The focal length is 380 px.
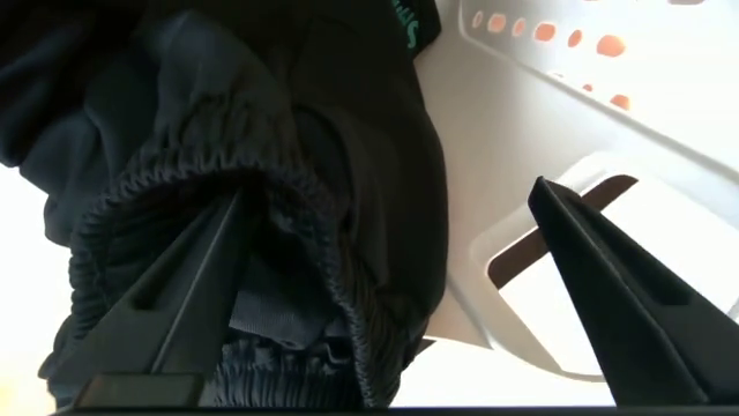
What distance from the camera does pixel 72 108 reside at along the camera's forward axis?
0.14 meters

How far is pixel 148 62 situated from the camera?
157 millimetres

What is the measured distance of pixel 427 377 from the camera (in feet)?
1.95

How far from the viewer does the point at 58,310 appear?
525mm

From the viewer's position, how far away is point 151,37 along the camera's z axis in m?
0.15

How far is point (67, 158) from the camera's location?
0.14 metres

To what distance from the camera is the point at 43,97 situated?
0.440ft

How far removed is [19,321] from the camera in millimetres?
519

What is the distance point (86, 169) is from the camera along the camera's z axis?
139mm
